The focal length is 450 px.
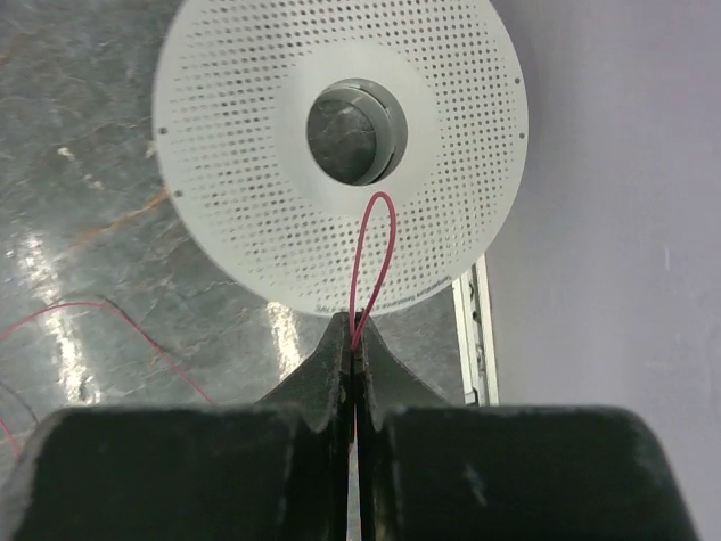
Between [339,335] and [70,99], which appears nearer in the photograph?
[339,335]

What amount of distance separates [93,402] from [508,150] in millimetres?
303

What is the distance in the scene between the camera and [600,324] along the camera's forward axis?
250 mm

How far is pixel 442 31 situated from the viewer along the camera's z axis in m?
0.233

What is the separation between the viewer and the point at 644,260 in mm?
215

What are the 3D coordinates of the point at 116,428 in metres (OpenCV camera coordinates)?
(-0.018, 0.012, 0.033)

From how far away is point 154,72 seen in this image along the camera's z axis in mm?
264

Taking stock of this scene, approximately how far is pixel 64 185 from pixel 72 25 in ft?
0.294

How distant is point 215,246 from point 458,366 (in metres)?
0.213

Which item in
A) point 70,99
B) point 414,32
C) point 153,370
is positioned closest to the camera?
point 414,32

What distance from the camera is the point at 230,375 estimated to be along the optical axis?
1.005 ft

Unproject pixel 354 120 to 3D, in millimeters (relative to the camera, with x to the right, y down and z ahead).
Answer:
(-4, -100, 296)

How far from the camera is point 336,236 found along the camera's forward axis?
9.41 inches

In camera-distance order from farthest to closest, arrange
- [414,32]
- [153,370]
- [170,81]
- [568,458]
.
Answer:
[153,370] > [414,32] > [170,81] > [568,458]

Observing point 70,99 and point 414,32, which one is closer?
point 414,32

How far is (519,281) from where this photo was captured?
31.0 centimetres

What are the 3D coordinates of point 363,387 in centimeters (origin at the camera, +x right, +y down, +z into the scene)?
(0.1, 2.3, 8.7)

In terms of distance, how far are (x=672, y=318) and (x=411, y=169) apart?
0.478 ft

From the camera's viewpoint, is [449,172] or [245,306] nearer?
[449,172]

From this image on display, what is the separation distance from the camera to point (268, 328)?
30.7cm

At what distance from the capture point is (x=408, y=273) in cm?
25.1

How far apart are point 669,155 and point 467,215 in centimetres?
9.8

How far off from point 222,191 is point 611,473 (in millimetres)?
216
